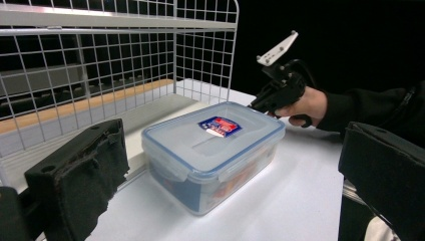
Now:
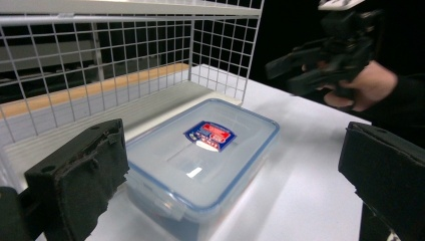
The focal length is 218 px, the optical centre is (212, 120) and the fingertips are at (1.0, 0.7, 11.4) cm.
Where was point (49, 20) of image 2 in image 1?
[36, 31]
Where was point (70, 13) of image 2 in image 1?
[56, 26]
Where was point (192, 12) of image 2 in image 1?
[174, 25]
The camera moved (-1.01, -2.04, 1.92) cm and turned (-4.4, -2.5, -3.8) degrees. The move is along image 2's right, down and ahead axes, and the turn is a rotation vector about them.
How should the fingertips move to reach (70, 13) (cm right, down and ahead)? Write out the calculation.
Match in image 1: (56, 26)
Lens distortion: small
Corrected for the turn = (56, 26) rotated by (4.4, 2.5, 3.8) degrees = (71, -1)
Shift in y = -1 - 13 = -14 px
Pixels from centre = -1 - 120 = -121 px
Depth = (focal length × move down - pixels from centre × move ahead) / shift = (218 × (-2.04) - (-121) × 1.92) / (-14) = (-444.72 - (-232.32)) / (-14) = -212.4 / (-14) = 15.2 cm
Right of the camera = (x - centre x) × depth / focal length = (70 - 212) × 15.2 / 218 = -9.9 cm
Down from the camera = (y - centre y) × depth / focal length = (13 - 120) × 15.2 / 218 = -7.5 cm
Offset = (right, down, depth) - fingertips = (-9.9, -7.5, 15.2) - (1.0, 0.7, 11.4) = (-10.9, -8.2, 3.8) cm
Between the fingers? no
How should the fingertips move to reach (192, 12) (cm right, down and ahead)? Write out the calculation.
Match in image 1: (174, 25)
Lens distortion: small
Corrected for the turn = (174, 25) rotated by (4.4, 2.5, 3.8) degrees = (190, 3)
Shift in y = 3 - 12 = -9 px, too small to triangulate
Depth by eye ≈ 23.9 cm
Right of the camera = (x - centre x) × depth / focal length = (192 - 212) × 23.9 / 218 = -2.2 cm
Down from the camera = (y - centre y) × depth / focal length = (12 - 120) × 23.9 / 218 = -11.8 cm
Offset = (right, down, depth) - fingertips = (-2.2, -11.8, 23.9) - (1.0, 0.7, 11.4) = (-3.2, -12.5, 12.5) cm
Between the fingers? no
